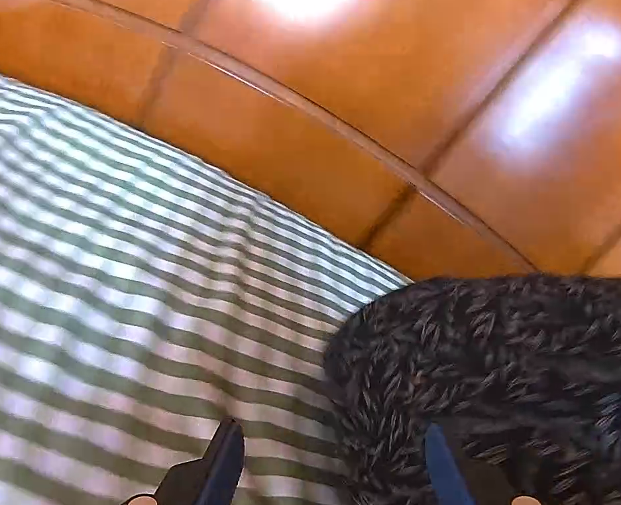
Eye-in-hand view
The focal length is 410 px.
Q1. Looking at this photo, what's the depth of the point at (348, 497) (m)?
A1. The camera is 0.249 m from the point at (348, 497).

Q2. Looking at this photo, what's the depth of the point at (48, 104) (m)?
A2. The camera is 0.462 m from the point at (48, 104).

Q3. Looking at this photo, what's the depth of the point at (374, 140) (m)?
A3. The camera is 0.589 m from the point at (374, 140).

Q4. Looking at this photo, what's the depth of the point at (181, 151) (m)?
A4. The camera is 0.558 m from the point at (181, 151).

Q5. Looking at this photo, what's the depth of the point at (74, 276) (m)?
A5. The camera is 0.283 m from the point at (74, 276).

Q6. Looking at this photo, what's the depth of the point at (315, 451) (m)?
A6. The camera is 0.271 m from the point at (315, 451).

